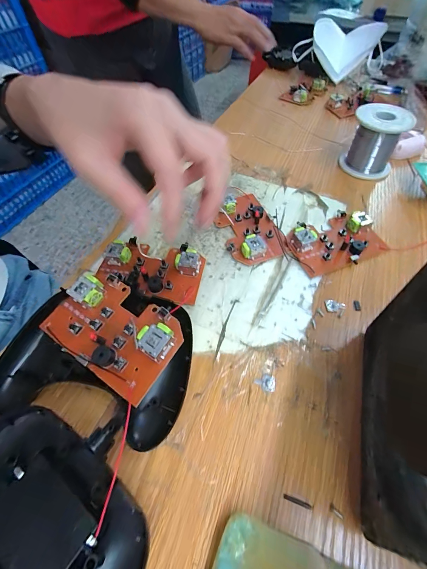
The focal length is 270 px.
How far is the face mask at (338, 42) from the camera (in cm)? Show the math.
Endpoints: (383, 21), (333, 83)
Actual size ≈ 14.9 cm
Size in the image = sqrt((383 - 333)^2 + (83 - 21)^2) = 80 px
Distance from the camera = focal length * actual size / size in the image = 270 * 14.9 / 80 = 50.3 cm
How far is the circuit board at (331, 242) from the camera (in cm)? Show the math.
Endpoints: (290, 253), (371, 223)
Actual size ≈ 8.2 cm
Size in the image = sqrt((371 - 290)^2 + (253 - 223)^2) = 86 px
Distance from the camera = focal length * actual size / size in the image = 270 * 8.2 / 86 = 25.7 cm
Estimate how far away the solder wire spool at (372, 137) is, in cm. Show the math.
Endpoints: (390, 104), (364, 179)
Actual size ≈ 9.6 cm
Size in the image = sqrt((390 - 364)^2 + (179 - 104)^2) = 79 px
Distance from the camera = focal length * actual size / size in the image = 270 * 9.6 / 79 = 32.8 cm
